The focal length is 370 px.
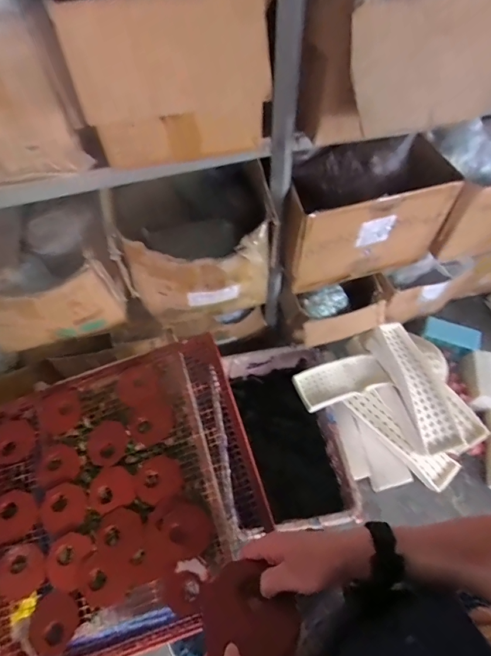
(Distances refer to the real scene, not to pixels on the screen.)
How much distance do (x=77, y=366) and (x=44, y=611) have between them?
26.79 inches

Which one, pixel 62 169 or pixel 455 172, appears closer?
pixel 62 169

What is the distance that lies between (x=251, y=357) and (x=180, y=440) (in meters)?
0.585

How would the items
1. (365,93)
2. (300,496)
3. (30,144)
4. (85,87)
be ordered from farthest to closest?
(300,496) → (365,93) → (30,144) → (85,87)

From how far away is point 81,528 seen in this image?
826 millimetres

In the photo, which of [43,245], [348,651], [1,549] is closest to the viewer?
[348,651]

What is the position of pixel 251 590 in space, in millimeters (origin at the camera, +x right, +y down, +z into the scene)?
(7, 306, 431)

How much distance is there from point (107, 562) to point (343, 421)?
907mm

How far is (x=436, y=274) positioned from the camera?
1.356 meters

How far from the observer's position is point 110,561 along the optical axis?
794 millimetres

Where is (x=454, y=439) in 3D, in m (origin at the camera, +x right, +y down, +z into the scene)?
(0.690, 0.366, 1.216)

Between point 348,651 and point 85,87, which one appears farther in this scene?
point 85,87

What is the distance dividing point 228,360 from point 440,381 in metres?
0.786

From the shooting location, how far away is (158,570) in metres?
0.770

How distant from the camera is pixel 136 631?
727 millimetres

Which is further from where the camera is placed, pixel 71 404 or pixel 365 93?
pixel 365 93

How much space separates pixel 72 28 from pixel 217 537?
3.053 ft

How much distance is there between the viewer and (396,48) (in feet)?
3.632

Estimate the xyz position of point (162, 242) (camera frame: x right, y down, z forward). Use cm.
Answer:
(-22.5, -23.2, 100.3)

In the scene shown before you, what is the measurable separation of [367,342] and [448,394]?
323 mm

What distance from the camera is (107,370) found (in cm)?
98.7

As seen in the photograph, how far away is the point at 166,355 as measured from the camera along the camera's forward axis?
0.975 metres

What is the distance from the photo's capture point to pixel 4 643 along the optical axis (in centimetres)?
73.7
